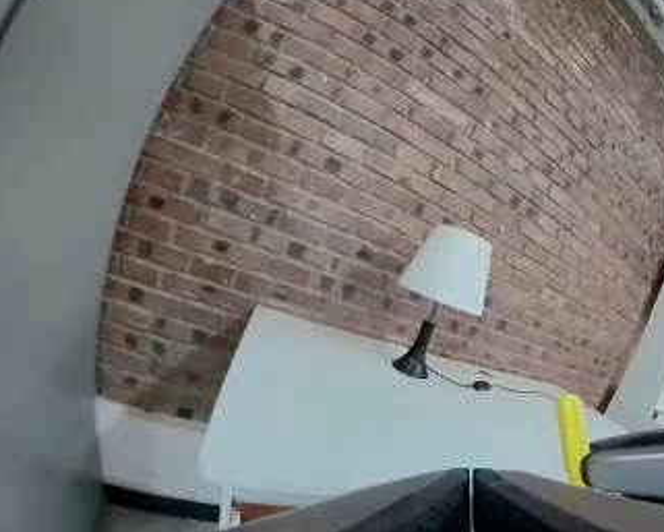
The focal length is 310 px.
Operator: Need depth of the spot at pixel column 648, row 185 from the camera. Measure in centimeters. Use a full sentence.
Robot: The range from the camera to the spot at pixel column 648, row 185 is 100.4 cm.
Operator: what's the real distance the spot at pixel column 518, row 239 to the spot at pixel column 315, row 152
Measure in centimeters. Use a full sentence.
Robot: The vector from the spot at pixel column 518, row 239 to the spot at pixel column 315, row 152 has a length of 71.1 cm.
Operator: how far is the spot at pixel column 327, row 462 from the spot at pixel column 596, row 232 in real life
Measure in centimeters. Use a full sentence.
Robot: distance from the spot at pixel column 596, row 232 to the spot at pixel column 327, row 462 is roughly 133.8 cm
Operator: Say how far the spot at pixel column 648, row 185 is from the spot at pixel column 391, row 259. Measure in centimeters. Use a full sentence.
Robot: Taking depth into account, the spot at pixel column 648, row 185 and the spot at pixel column 391, row 259 are 138.2 cm apart.
